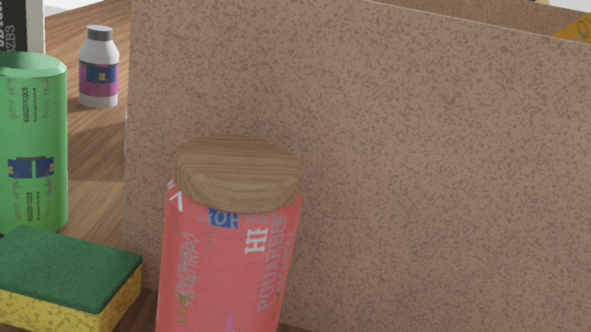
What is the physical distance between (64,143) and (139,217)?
93 mm

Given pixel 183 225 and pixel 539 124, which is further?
pixel 539 124

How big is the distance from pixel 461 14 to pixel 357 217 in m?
0.41

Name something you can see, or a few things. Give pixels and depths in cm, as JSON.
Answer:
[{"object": "jar", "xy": [227, 235], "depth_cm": 23.1}, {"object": "bottle", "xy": [98, 68], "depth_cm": 64.9}, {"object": "can", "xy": [33, 141], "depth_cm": 36.4}]

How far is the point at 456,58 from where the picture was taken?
27.7 cm

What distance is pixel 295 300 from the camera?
1.160ft

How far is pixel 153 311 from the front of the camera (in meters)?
0.35

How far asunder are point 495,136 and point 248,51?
145mm

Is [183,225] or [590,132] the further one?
[590,132]

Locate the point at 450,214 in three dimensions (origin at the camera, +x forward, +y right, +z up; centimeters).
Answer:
(31.1, 9.2, -2.9)

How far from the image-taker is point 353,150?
1.004 feet

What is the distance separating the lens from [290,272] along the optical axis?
346mm

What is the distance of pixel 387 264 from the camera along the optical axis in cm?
33.1

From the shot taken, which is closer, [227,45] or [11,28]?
[227,45]

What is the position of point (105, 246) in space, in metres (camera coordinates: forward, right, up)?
(0.353, -0.129, -0.055)

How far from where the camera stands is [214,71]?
0.992 ft

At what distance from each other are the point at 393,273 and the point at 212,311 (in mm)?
132

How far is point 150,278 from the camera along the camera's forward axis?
1.207ft
